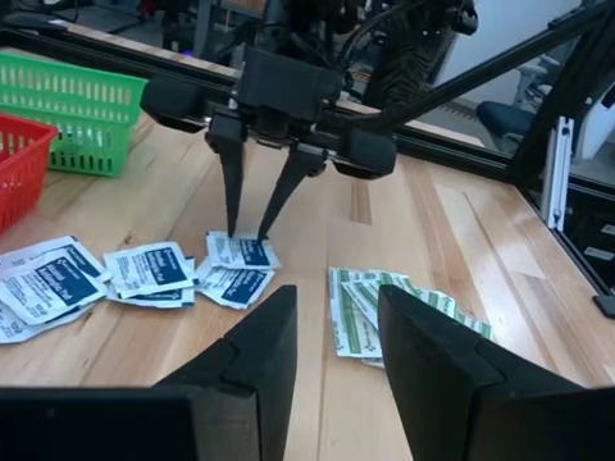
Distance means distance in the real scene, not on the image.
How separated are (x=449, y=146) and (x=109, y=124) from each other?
1.525 feet

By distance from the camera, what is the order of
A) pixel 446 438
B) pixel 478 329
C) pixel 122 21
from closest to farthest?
pixel 446 438
pixel 478 329
pixel 122 21

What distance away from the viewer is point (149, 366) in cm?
21.6

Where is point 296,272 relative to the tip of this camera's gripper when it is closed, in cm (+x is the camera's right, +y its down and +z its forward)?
(-1.7, 1.1, 20.2)

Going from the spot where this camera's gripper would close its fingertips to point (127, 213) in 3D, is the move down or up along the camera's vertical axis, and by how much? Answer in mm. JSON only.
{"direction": "up", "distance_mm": 33}

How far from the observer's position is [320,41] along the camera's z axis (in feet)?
0.976

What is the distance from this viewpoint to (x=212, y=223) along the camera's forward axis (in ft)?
1.100

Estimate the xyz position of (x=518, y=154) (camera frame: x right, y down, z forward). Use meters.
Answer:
(0.294, -0.106, 0.580)

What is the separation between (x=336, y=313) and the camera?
28.3 centimetres

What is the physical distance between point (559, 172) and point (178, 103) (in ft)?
1.539

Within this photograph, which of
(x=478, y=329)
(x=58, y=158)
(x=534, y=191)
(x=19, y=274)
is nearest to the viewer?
(x=19, y=274)

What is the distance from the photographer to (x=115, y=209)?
1.046ft

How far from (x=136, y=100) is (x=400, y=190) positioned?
0.295 m

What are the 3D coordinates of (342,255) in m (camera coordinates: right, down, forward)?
(0.029, 0.021, 0.346)

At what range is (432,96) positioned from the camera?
549 millimetres

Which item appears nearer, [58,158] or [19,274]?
[19,274]

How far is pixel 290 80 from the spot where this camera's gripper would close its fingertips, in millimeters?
184

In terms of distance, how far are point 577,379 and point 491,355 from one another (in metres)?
0.290

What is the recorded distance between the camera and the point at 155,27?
367.3 cm

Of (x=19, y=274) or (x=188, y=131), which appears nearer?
(x=19, y=274)

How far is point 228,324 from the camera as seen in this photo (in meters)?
0.253

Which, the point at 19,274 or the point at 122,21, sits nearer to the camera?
the point at 19,274

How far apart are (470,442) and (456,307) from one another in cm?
26.9

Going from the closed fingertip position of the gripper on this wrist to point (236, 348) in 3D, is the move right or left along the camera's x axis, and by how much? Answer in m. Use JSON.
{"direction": "left", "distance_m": 0.021}

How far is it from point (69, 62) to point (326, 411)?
0.565 metres

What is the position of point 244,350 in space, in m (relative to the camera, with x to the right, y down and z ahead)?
(-0.011, 0.020, 0.069)

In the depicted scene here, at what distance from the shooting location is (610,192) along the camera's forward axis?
0.609m
